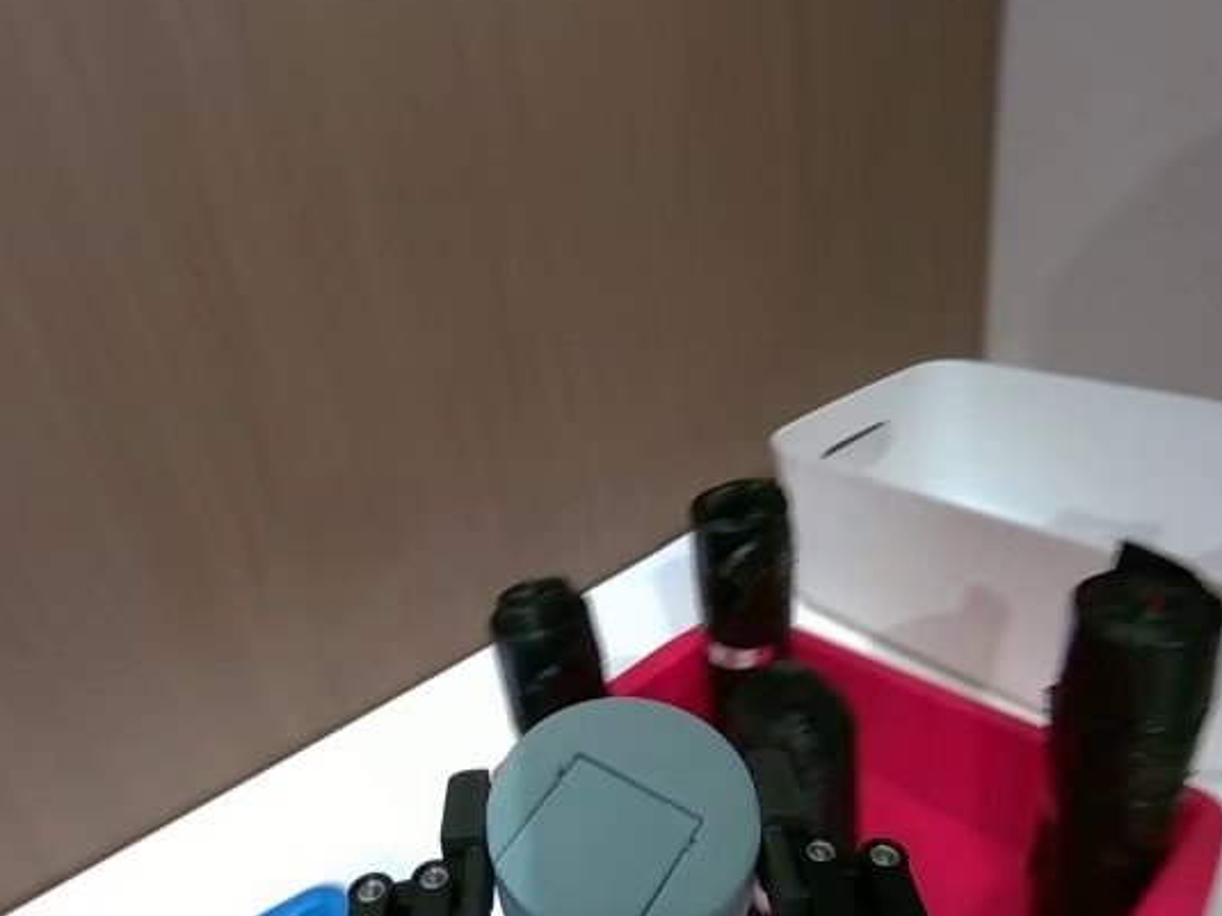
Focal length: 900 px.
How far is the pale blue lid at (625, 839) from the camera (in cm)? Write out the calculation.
True span ≈ 4.9 cm
Edges: (490, 852), (758, 828)
Span in the image = √((758 - 490)² + (852 - 828)²) = 269 px
Distance = focal length × true span / span in the image = 900 × 4.9 / 269 = 16.4 cm
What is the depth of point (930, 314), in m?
0.862
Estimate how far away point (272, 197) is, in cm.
45.2
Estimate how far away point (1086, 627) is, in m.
0.288
